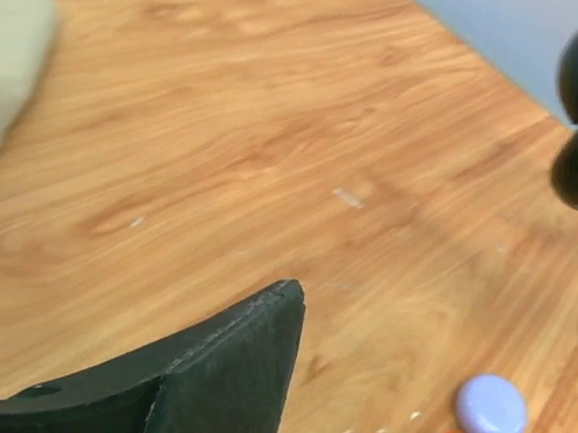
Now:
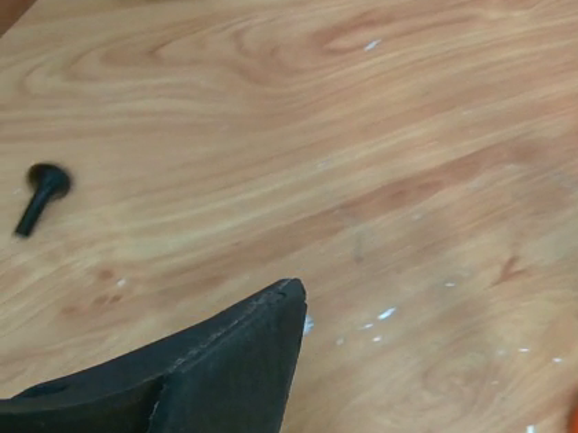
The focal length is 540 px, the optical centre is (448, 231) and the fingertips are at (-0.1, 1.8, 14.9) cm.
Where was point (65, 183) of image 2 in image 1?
out of view
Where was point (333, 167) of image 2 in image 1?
[119, 329]
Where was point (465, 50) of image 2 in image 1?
[228, 206]
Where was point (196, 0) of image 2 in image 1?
out of view
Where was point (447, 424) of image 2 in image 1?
out of view
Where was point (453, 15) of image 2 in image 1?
[210, 183]
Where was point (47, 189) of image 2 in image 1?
out of view
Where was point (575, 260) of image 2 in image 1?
[372, 343]
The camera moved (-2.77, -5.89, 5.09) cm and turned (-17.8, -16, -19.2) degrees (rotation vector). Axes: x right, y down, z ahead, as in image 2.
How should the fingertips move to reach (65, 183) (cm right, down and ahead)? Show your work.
Same point in image 1: out of view, so can't triangulate
Depth: about 22.7 cm
Right of the camera: about -16.4 cm
Down from the camera: about -2.1 cm
Offset = (right, down, depth) - fingertips = (-16.4, -2.1, 22.7) - (-0.1, 1.8, 14.9) = (-16.3, -3.9, 7.8) cm
Between the fingers? no
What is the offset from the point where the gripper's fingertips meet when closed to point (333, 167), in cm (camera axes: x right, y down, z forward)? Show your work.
Same point in image 1: (119, 329)
Lens distortion: small
Corrected for the turn = (119, 329) rotated by (17.8, 16, 19.2) degrees = (309, 81)
Parallax in y = 81 - 167 = -86 px
Pixels from centre = 81 - 231 = -150 px
Depth = (focal length * move down - pixels from centre * move ahead) / parallax = (540 * (-5.89) - (-150) * 5.09) / (-86) = (-3180.6 - (-763.5)) / (-86) = -2417.1 / (-86) = 28.1 cm
Right of the camera = (x - centre x) * depth / focal length = (333 - 448) * 28.1 / 540 = -6.0 cm
Down from the camera = (y - centre y) * depth / focal length = (167 - 231) * 28.1 / 540 = -3.3 cm
Offset = (right, down, depth) - fingertips = (-6.0, -3.3, 28.1) - (-0.1, 1.8, 14.9) = (-5.9, -5.1, 13.2) cm
Between the fingers? no
